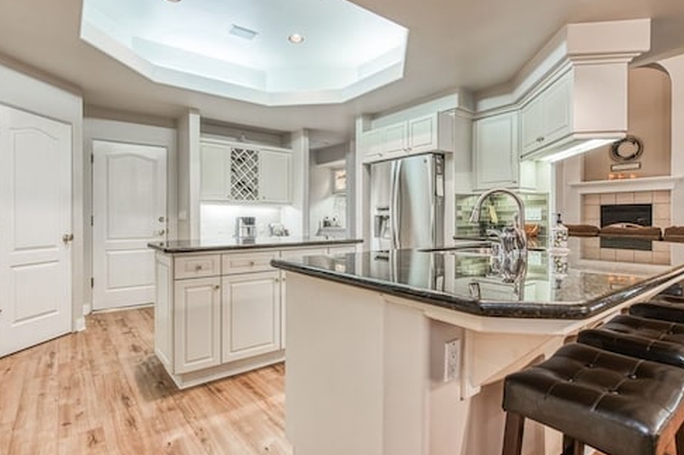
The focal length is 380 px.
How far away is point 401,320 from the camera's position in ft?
3.68

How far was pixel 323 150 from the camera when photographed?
6.85 metres

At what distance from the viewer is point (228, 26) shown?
3384 mm

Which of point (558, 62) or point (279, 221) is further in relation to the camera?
point (279, 221)

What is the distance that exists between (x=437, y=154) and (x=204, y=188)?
296cm

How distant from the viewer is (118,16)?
3183 mm

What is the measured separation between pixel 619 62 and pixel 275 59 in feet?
10.3

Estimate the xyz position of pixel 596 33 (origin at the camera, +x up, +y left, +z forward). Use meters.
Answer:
(1.30, -1.70, 2.52)

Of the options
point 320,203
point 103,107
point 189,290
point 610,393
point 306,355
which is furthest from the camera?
point 320,203

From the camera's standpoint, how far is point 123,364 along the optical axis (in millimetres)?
2868

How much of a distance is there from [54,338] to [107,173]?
1.96 metres

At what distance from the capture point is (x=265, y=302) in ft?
9.10

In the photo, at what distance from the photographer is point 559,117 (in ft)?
9.37

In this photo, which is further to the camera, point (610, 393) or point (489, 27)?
point (489, 27)

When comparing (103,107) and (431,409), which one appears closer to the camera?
(431,409)

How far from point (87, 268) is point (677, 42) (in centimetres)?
591

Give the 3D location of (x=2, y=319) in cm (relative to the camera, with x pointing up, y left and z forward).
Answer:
(-72, 269, 300)

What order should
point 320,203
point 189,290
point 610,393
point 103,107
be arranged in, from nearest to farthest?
point 610,393 → point 189,290 → point 103,107 → point 320,203

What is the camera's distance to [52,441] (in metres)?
1.89

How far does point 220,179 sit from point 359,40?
101 inches

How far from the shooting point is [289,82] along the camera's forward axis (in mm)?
4491

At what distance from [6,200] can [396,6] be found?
11.0 ft

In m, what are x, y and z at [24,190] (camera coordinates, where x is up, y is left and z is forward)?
(0.31, 2.68, 3.19)
